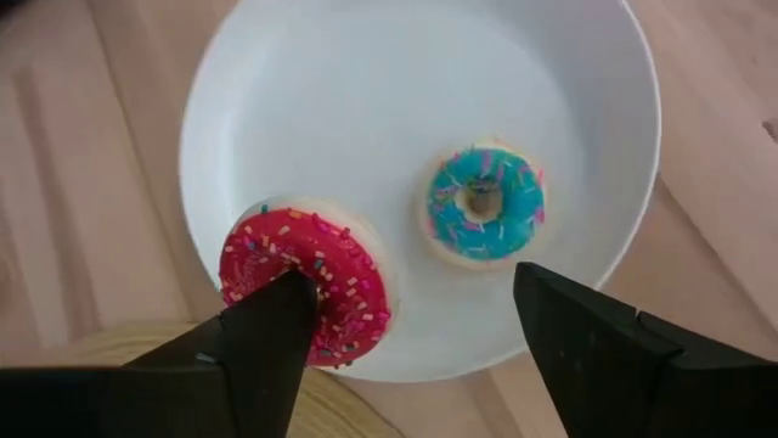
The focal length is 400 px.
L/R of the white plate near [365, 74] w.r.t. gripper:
left
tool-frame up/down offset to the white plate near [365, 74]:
2.1 inches up
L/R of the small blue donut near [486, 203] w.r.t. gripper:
right
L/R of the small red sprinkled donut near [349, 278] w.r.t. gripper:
left
